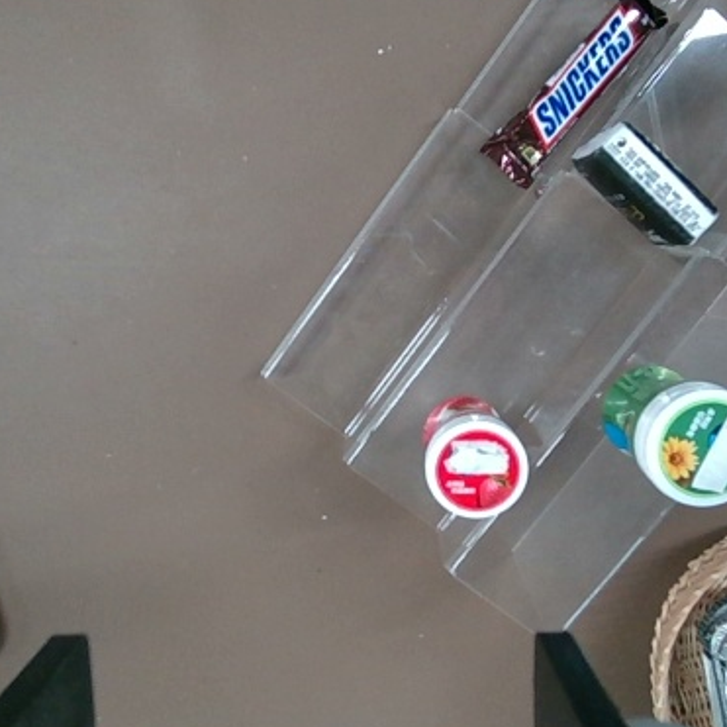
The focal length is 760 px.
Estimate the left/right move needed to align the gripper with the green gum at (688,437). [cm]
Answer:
About 15.3 cm to the right.
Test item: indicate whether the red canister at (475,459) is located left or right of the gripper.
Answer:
Easy: right.
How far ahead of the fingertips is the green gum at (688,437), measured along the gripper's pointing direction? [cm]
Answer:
18.2 cm.
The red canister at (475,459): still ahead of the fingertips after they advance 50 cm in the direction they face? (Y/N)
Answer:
N
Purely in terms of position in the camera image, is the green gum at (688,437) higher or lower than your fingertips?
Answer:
The green gum at (688,437) is higher in the camera image.
